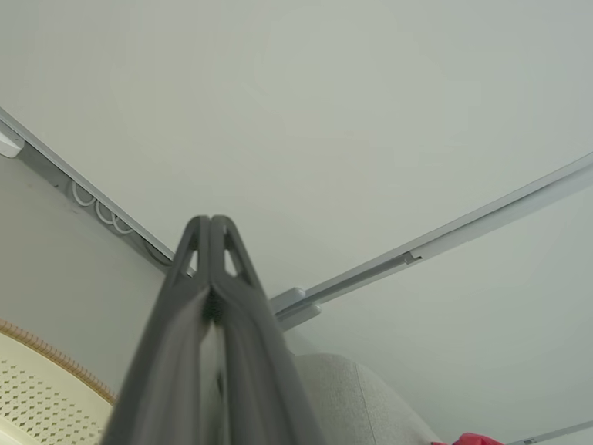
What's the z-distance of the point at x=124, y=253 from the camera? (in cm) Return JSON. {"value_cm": 78.7}
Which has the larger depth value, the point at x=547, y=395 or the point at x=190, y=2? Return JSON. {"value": "point at x=547, y=395"}
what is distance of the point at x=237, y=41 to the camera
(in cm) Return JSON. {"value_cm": 55.7}
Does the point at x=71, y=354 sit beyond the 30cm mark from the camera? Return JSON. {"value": true}
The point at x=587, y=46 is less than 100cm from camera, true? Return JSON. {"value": true}
